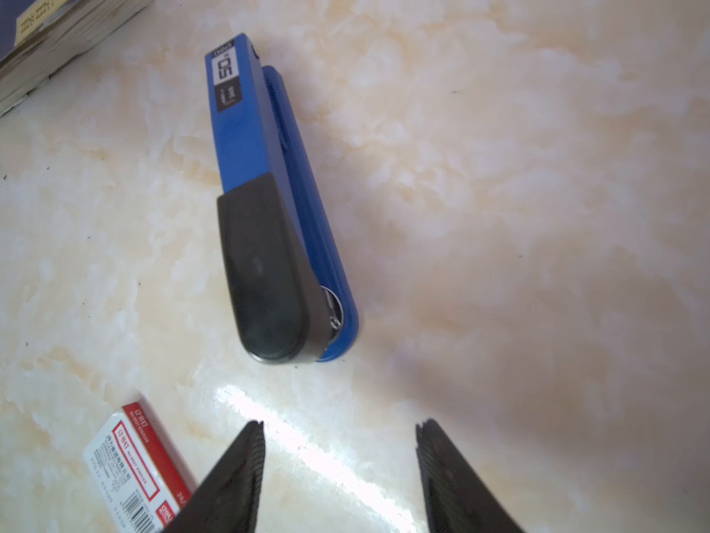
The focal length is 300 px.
Point (187, 295) is less than 140 mm from camera, true? True or false?
False.
Estimate how far from the lens point (518, 134) is. Tell me briefly.
141 mm, roughly.
For the log: distance between point (89, 438) and point (253, 118)? Tell me briefly.
I'd say 209 mm.
Is point (253, 118) located more distant from the camera compared to point (2, 370)? True or false?
False.
dist point (599, 46) to point (518, 134)? Tell me briefly.
That's roughly 47 mm.
Distance from camera: which is greater, point (599, 46) or point (89, 438)? Tell me briefly.
Point (89, 438) is further away.
I want to know how far point (653, 299) is from the camera. Tell me briefly.
125 mm from the camera.
